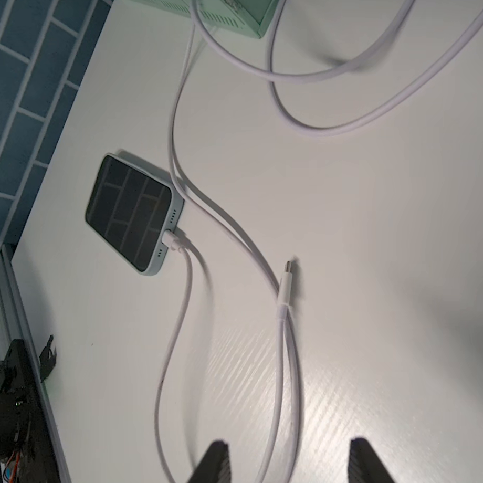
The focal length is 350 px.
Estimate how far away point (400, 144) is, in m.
0.179
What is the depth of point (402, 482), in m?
0.147
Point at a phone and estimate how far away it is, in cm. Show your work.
Position in the image: (133, 208)
Endpoints: (118, 252), (148, 165)
Apparent size = √((148 − 118)² + (252 − 165)²) = 92 px
Physical size ≈ 7.6 cm
Depth = focal length × physical size / apparent size = 350 × 7.6 / 92 = 28.9 cm
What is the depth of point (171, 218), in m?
0.280
